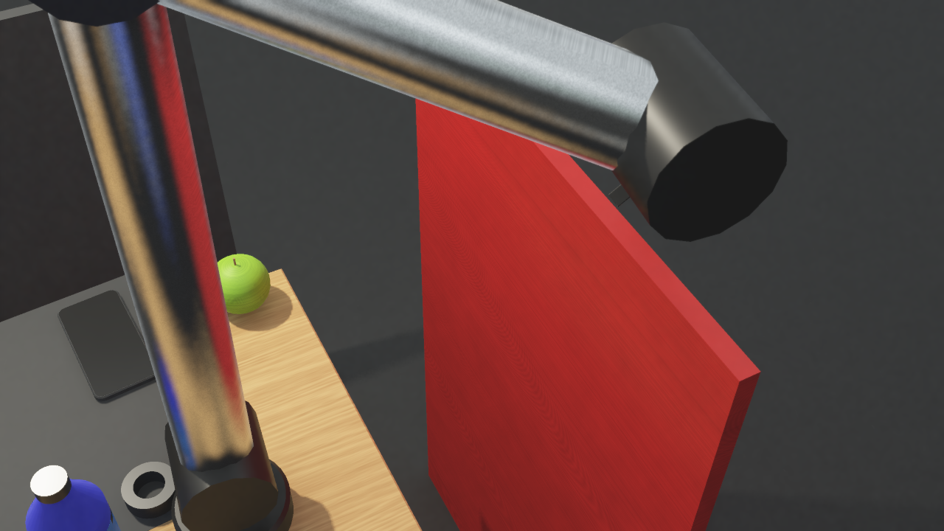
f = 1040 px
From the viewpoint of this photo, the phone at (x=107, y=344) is 1193 mm away.
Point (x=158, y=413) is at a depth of 1138 mm.
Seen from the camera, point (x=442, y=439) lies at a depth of 1649 mm.
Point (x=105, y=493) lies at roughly 1068 mm from the camera.
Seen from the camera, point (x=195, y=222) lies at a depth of 734 mm.
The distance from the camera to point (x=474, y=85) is 576 mm.
